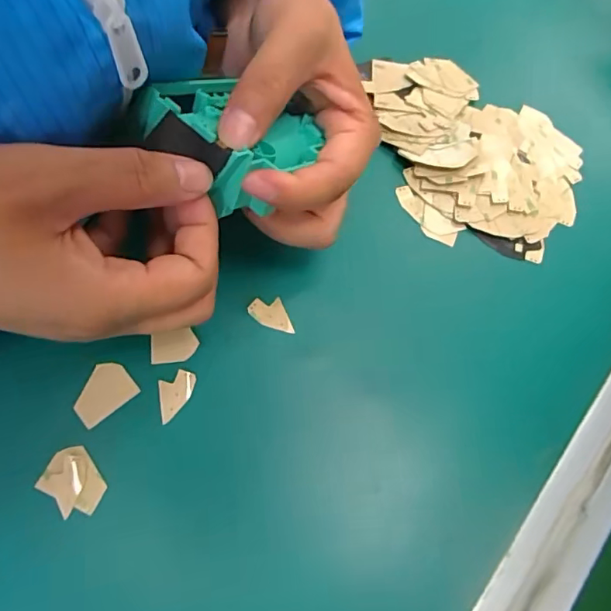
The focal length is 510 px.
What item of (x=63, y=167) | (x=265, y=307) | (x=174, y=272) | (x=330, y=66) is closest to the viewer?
(x=63, y=167)

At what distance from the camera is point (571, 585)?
0.247 m

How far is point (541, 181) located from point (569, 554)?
0.682 ft

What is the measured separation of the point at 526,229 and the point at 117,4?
0.242 m

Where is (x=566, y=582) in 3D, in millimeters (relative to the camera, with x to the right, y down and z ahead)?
(126, 133, 247)

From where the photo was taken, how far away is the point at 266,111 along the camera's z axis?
201mm

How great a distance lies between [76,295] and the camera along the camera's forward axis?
169mm

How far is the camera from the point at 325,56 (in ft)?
0.723

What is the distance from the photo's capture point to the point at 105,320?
0.176 metres

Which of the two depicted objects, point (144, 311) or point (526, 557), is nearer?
point (144, 311)

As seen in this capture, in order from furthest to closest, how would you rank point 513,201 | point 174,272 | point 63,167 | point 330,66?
point 513,201 > point 330,66 > point 174,272 > point 63,167

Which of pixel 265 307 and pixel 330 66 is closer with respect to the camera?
pixel 330 66

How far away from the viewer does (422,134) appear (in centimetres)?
31.3

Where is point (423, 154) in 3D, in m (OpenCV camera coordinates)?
(0.071, -0.090, 0.307)

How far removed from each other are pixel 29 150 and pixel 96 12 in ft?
0.156

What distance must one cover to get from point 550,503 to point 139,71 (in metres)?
0.267

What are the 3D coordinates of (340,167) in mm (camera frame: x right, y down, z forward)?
(15, -59, 220)

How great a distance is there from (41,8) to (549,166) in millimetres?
284

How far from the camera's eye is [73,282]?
169 mm

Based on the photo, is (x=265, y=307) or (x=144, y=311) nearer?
(x=144, y=311)

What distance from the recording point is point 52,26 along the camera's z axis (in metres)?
0.159

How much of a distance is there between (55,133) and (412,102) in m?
0.224

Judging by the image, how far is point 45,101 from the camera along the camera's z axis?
169 mm
